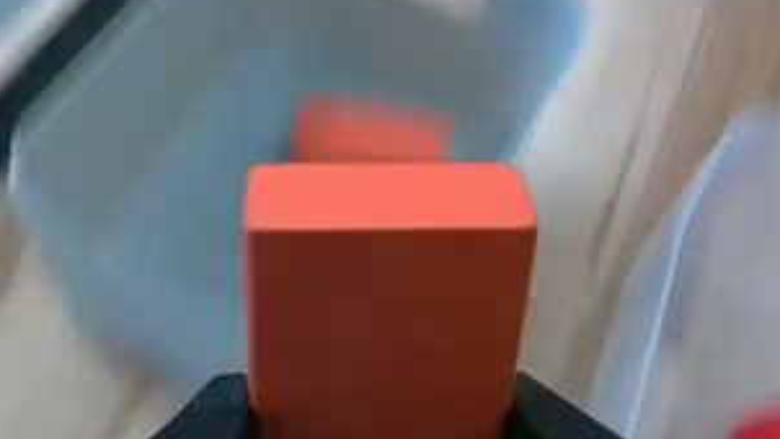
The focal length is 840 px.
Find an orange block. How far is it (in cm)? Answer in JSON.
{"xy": [388, 383], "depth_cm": 9.0}
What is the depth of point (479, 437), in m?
0.09
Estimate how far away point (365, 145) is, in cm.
32.7
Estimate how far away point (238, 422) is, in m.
0.09
